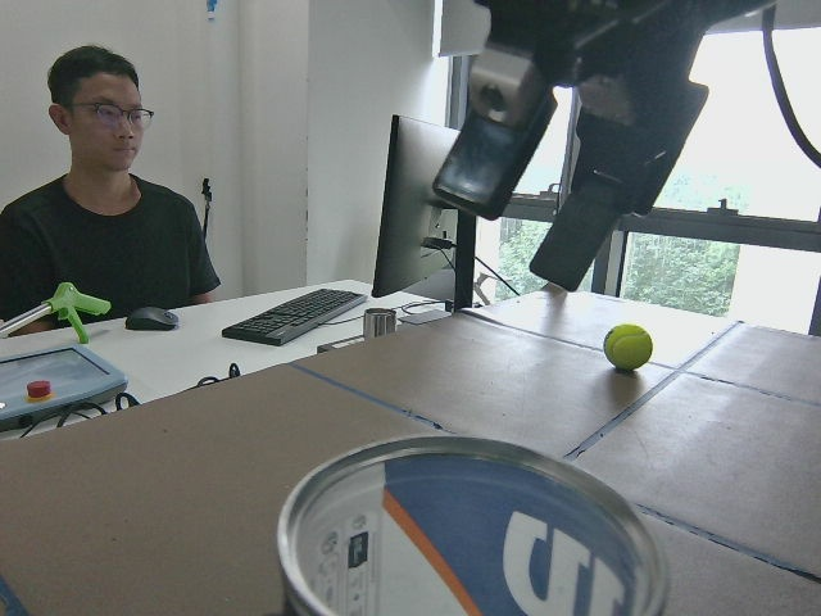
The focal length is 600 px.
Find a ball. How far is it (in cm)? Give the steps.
Position in the image: (629, 343)
Endpoints: (610, 329), (644, 363)
Size in pixels = sqrt((644 - 610)^2 + (363 - 329)^2) = 48 px
Actual size: about 6.5 cm
Distance = focal length * actual size / size in pixels = 600 * 6.5 / 48 = 81.2 cm
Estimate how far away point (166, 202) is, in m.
1.486
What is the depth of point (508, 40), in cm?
18.5
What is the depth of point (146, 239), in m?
1.423
